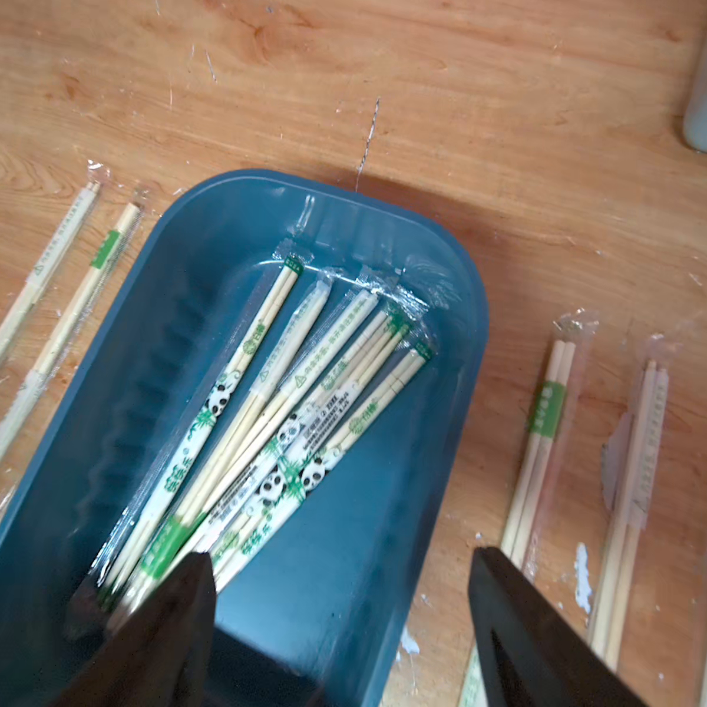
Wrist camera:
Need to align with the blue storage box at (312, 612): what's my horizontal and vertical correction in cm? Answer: left: 1.6 cm, then down: 11.4 cm
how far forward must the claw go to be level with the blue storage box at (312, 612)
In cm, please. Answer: 6.0 cm
